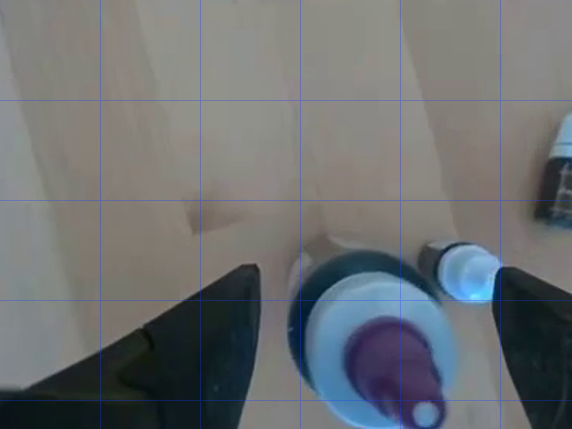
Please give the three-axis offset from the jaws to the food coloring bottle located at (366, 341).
Left: 0.3 cm; down: 0.0 cm; back: 1.8 cm
